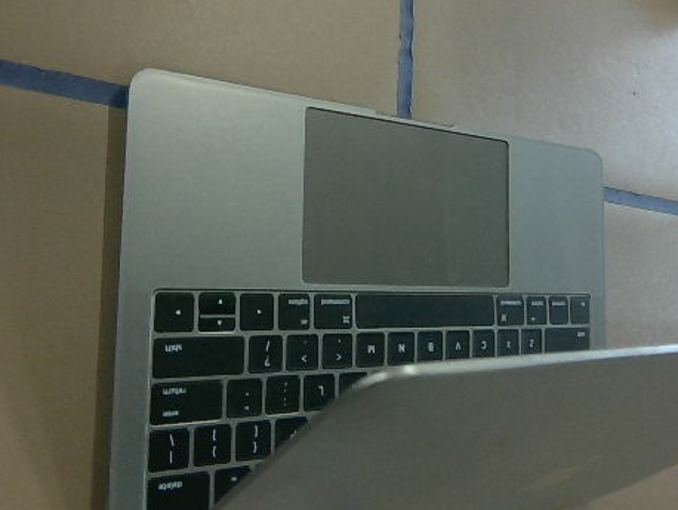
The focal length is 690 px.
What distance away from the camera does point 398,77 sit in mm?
369

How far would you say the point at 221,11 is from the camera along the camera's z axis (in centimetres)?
31.5

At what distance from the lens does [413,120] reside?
1.193 ft

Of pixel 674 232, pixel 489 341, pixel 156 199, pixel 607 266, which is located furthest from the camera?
pixel 674 232

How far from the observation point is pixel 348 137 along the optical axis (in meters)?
0.340

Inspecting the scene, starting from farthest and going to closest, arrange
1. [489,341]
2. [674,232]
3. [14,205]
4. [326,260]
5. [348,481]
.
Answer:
[674,232] > [489,341] > [326,260] > [14,205] > [348,481]

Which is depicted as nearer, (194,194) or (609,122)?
(194,194)

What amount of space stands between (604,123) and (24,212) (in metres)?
0.366

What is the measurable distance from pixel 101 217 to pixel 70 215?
12 mm

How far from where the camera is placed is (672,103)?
1.654ft

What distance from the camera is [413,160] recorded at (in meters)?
0.363

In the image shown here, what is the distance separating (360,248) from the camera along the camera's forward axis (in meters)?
0.342

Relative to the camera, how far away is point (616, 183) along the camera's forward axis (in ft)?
1.527

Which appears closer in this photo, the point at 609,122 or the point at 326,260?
the point at 326,260

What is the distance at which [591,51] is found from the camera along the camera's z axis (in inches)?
17.98

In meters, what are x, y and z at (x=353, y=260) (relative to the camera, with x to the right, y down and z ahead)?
(0.007, 0.002, 0.340)

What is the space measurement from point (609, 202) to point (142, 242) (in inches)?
12.49

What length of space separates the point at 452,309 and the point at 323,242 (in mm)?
87

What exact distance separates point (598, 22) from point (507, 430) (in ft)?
1.143

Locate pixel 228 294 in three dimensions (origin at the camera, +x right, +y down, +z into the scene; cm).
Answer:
(-4.8, 1.7, 30.4)

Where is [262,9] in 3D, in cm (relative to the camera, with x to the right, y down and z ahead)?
(-3.7, -11.8, 32.6)

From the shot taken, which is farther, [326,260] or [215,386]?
[326,260]

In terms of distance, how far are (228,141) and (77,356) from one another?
110mm
